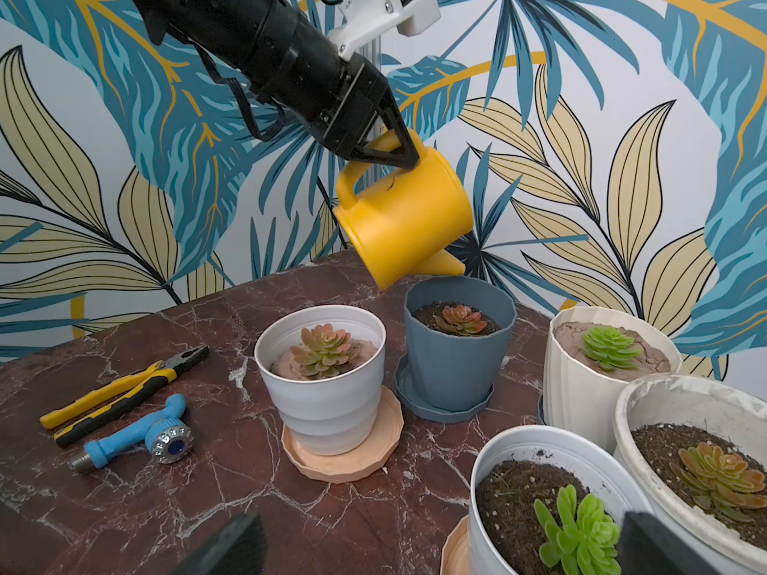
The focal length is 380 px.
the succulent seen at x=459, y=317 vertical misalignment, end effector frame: down: 9.2 cm
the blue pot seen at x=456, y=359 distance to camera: 35.6 cm
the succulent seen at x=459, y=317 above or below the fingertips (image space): above
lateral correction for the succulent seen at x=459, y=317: right: 1.7 cm
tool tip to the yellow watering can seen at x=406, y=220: 26.2 cm
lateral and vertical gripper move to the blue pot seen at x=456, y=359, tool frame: right: 1.3 cm; down: 10.5 cm
